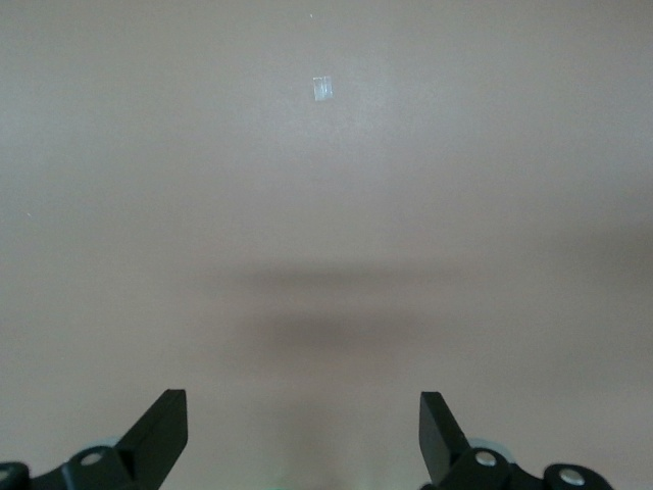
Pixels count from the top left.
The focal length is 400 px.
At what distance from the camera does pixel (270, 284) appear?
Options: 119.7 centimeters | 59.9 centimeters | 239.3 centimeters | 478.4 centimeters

59.9 centimeters

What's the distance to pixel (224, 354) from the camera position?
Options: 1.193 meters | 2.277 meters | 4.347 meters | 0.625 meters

0.625 meters

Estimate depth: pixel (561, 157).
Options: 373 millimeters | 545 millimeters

545 millimeters

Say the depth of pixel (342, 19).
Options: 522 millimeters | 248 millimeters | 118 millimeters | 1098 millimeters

522 millimeters

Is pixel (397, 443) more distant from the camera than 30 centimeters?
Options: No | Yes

Yes

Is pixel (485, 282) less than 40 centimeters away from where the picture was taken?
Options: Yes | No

No

